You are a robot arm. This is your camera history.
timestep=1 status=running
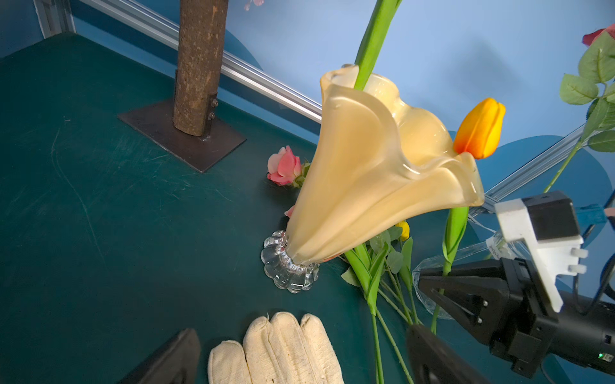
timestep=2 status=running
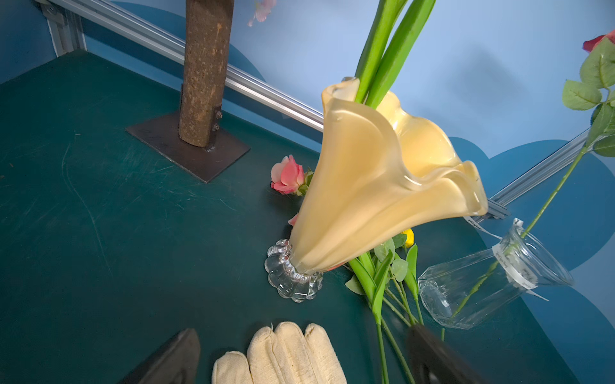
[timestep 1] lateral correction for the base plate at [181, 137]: left
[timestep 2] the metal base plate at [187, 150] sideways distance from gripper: 18.6 cm to the left
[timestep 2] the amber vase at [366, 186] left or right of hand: right
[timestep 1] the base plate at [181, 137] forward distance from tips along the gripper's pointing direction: 28.3 cm
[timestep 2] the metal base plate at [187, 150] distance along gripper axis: 28.1 cm
